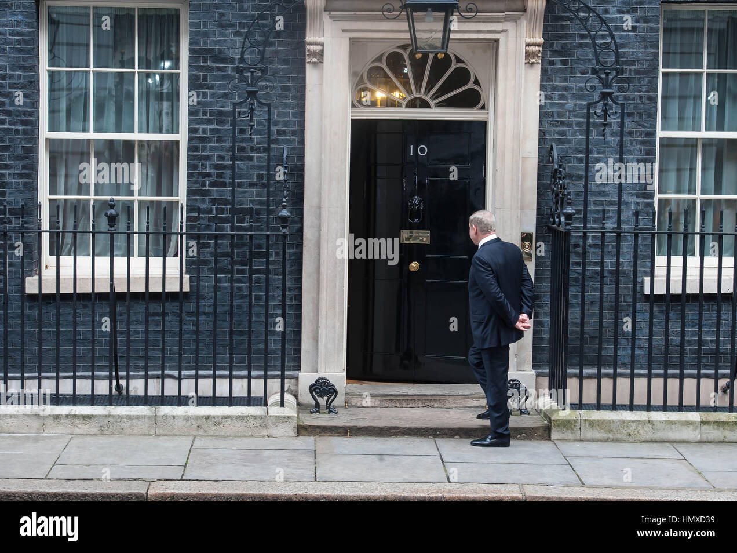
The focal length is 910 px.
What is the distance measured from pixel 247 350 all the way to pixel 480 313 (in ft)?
6.97

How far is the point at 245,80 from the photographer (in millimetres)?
7932

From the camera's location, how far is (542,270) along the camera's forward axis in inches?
317

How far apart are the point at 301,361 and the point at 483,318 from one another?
78.6 inches

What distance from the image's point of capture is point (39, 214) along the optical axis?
7.09 m

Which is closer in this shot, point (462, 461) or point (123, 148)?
point (462, 461)

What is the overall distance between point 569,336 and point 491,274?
1850 millimetres

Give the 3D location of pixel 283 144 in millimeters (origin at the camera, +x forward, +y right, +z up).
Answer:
(7976, -746, 1164)

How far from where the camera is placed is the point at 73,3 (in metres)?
8.03

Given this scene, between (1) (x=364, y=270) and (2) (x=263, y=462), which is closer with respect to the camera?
(2) (x=263, y=462)

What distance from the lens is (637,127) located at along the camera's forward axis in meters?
8.07

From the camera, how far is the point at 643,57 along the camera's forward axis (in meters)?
8.03

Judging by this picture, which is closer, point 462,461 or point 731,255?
point 462,461

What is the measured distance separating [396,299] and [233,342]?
1590 mm

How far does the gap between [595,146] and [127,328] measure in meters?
4.29

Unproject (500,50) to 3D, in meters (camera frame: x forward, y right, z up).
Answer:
(7.79, 1.14, 1.94)

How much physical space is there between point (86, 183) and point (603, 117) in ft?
15.2

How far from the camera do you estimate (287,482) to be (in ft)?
19.6

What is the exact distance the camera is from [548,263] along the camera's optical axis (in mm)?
8049

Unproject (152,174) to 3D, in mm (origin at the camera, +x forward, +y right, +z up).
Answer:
(8193, -1950, 924)

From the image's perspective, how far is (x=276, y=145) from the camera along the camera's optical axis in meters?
7.97
